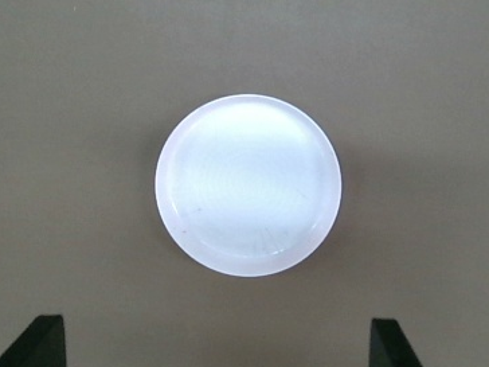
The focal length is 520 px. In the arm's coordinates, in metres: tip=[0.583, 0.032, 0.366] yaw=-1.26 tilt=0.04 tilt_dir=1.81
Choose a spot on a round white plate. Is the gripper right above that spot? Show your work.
Round white plate: at (249, 170)
Spot straight below the gripper: (258, 160)
Gap right in the image ≈ -0.009 m
Gap up in the image ≈ -0.010 m
Image right, in the arm's axes = (cos(yaw), sin(yaw)) = (cos(-1.26), sin(-1.26)) = (0.306, -0.952)
Image up, in the arm's axes = (-sin(yaw), cos(yaw)) = (0.952, 0.306)
Move = gap right × image right + gap up × image up = -0.009 × (0.306, -0.952) + (-0.010) × (0.952, 0.306) = (-0.012, 0.006) m
New position = tip + move = (0.583, 0.032) + (-0.012, 0.006) = (0.571, 0.038) m
Length of the move = √((-0.012)² + 0.006²) = 0.013 m
Lined up (within 0.02 m)? 0.013 < 0.02, so yes
